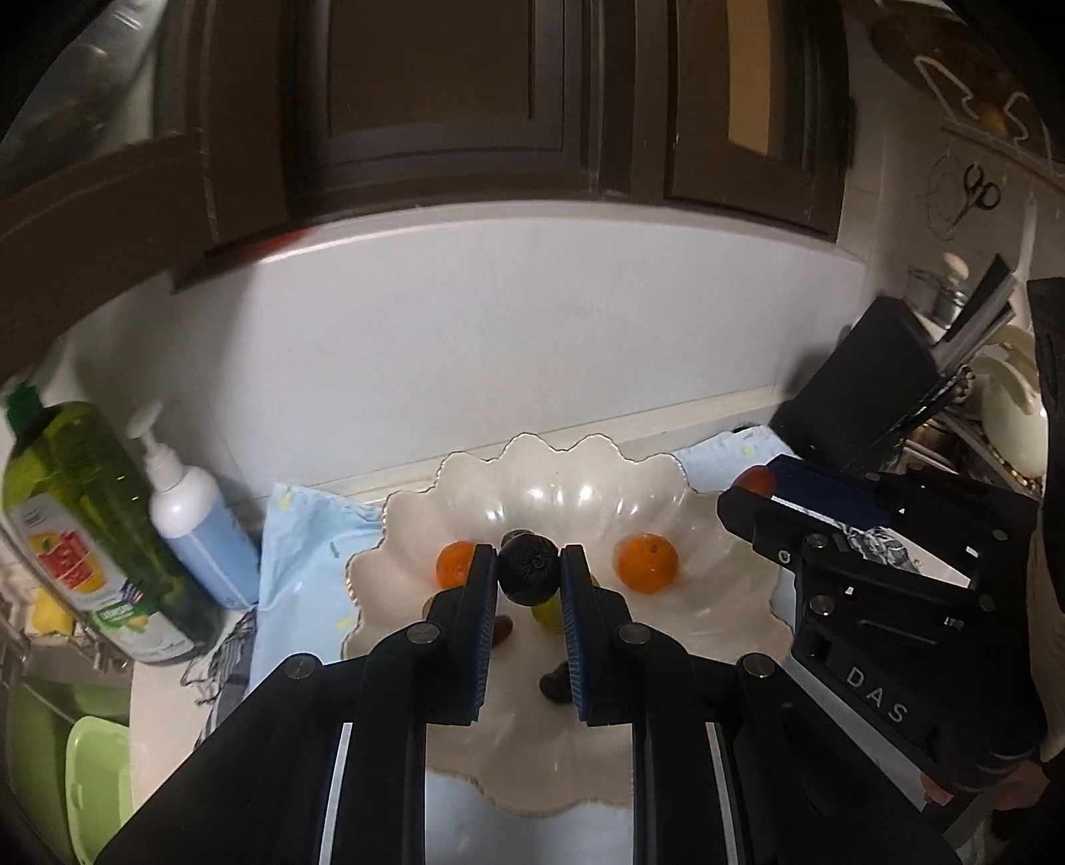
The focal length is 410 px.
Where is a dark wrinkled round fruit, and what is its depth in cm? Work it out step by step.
Location: (530, 575)
Edge pixels: (528, 533), (528, 606)
Size in the image = 606 − 533 = 73 px
Real size ≈ 2.3 cm
Distance = focal length × real size / size in the image = 410 × 2.3 / 73 = 12.9 cm
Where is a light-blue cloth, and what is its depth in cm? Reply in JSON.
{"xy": [312, 529], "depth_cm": 29.8}
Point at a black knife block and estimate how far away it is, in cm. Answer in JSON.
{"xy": [852, 412], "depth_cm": 33.7}
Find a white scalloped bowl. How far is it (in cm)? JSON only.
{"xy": [530, 755], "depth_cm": 19.2}
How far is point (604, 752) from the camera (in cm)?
19.0
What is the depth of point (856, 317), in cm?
45.4
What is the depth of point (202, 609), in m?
0.235
